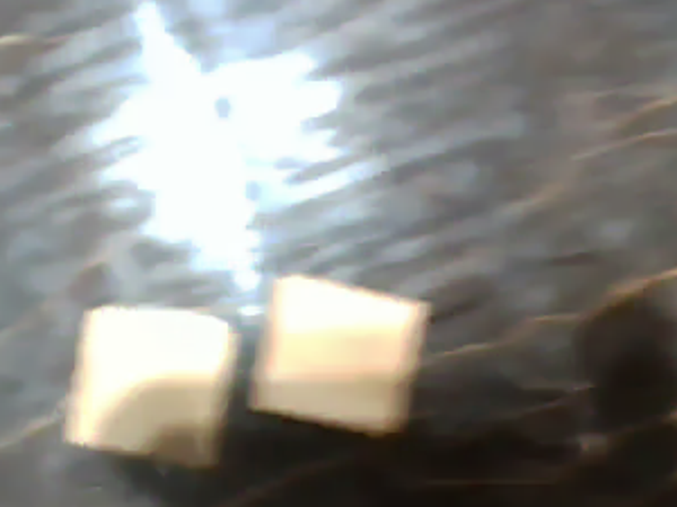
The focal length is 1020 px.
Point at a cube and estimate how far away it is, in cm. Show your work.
Pixel: (337, 361)
Opposite edges: (263, 339), (413, 372)
Size in the image = √((413 - 263)² + (372 - 339)²) = 154 px
True size ≈ 3.5 cm
Distance from the camera = focal length · true size / size in the image = 1020 · 3.5 / 154 = 23.2 cm
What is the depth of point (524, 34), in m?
0.23
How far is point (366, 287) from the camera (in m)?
0.23
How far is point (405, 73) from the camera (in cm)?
23.2
